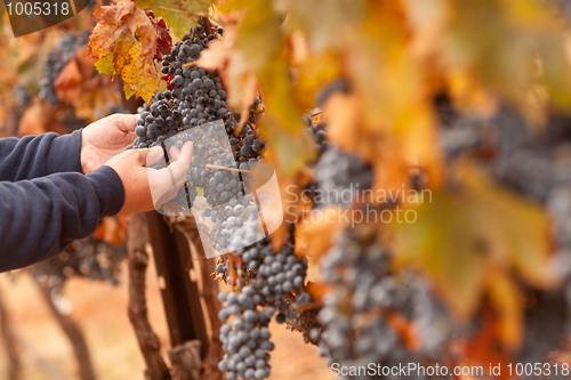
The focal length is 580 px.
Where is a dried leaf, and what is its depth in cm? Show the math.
Location: (475, 242)
Edges: (395, 231), (548, 253)
Span in the image = √((548 - 395)² + (253 - 231)²) = 155 px
Physical span ≈ 11.5 cm
Distance = focal length · physical span / span in the image = 580 · 11.5 / 155 = 43.0 cm
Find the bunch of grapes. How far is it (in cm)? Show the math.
Location: (375, 307)
Edges: (330, 249), (428, 364)
Span in the image = √((428 - 330)² + (364 - 249)²) = 151 px
Physical span ≈ 12.4 cm
Distance = focal length · physical span / span in the image = 580 · 12.4 / 151 = 47.6 cm
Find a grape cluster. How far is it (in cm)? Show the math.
Location: (210, 142)
Edges: (176, 43), (240, 244)
Span in the image = √((240 - 176)² + (244 - 43)²) = 211 px
Physical span ≈ 27.2 cm
Distance = focal length · physical span / span in the image = 580 · 27.2 / 211 = 74.8 cm
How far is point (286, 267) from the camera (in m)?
0.597
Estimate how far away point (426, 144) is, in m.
0.424
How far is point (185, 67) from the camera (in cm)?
74.1
